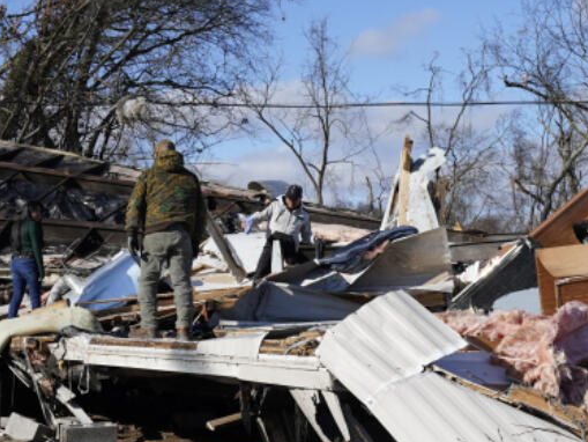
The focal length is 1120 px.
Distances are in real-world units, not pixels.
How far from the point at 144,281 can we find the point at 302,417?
1.87 metres

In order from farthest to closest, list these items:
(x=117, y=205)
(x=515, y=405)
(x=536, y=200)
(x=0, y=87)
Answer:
(x=536, y=200) > (x=0, y=87) > (x=117, y=205) > (x=515, y=405)

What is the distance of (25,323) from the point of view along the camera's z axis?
10498 millimetres

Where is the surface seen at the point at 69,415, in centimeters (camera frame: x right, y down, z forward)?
(-222, 192, 1105)

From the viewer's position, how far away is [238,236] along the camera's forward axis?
13.1 m

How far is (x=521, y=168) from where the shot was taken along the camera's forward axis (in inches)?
1529

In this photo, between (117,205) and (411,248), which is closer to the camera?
(411,248)

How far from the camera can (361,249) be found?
39.0 feet

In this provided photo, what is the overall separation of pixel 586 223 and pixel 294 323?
371cm

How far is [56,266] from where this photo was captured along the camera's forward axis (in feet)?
51.7

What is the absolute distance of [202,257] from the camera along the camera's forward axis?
12883 mm

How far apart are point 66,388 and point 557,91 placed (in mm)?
19054

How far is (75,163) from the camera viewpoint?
59.7 feet

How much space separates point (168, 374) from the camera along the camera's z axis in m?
9.74

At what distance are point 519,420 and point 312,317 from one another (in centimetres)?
459

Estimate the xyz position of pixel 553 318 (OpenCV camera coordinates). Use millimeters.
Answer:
(1657, 622, 7204)

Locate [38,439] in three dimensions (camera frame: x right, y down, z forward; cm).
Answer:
(-229, 195, 1000)

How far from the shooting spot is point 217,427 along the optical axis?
402 inches

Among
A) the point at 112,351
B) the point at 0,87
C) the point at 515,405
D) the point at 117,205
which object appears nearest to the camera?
the point at 515,405

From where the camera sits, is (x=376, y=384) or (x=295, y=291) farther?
(x=295, y=291)

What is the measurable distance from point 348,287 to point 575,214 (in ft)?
8.99

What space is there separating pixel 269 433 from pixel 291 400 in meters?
0.30

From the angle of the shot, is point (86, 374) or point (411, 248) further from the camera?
point (411, 248)
